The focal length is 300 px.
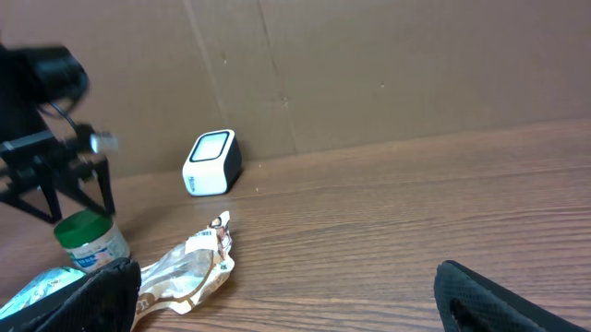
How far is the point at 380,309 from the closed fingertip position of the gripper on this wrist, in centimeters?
23.0

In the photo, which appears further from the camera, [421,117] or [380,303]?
[421,117]

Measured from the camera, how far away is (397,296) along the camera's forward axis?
291 millimetres

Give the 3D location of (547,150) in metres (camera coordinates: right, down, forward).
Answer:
(0.390, -0.021, 0.455)

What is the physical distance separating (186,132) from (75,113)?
0.315 m

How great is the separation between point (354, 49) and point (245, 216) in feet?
1.161

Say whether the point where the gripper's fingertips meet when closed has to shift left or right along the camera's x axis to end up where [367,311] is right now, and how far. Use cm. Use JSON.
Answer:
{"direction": "right", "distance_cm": 7.2}

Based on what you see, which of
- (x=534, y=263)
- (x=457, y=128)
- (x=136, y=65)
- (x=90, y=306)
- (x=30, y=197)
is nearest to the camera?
(x=90, y=306)

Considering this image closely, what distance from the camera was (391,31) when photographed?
1.700 ft

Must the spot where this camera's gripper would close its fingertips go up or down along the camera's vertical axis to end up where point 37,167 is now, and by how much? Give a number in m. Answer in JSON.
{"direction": "up", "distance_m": 0.032}

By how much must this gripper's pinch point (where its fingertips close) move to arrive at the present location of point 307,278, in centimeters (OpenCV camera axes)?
(1.7, 9.3, 24.3)

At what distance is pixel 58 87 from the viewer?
37.6 centimetres

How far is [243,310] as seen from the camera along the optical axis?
0.319 meters

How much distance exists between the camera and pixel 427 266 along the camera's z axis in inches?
12.35

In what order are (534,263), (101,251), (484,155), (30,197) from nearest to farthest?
(534,263), (30,197), (101,251), (484,155)

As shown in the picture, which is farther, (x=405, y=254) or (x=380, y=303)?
(x=405, y=254)

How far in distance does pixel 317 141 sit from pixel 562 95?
43.9 cm

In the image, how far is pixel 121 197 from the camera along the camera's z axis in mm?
678

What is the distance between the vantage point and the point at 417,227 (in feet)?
1.218

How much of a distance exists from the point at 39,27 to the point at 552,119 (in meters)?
1.060

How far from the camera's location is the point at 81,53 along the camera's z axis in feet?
2.188

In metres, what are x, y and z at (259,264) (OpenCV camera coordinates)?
(-0.043, 0.125, 0.377)

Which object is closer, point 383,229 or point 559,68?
point 383,229

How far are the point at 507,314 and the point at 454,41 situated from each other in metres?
0.553

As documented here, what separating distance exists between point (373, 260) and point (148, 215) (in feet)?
1.423

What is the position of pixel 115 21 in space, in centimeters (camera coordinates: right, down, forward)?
(-36.6, -29.6, 61.2)

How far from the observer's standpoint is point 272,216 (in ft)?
1.531
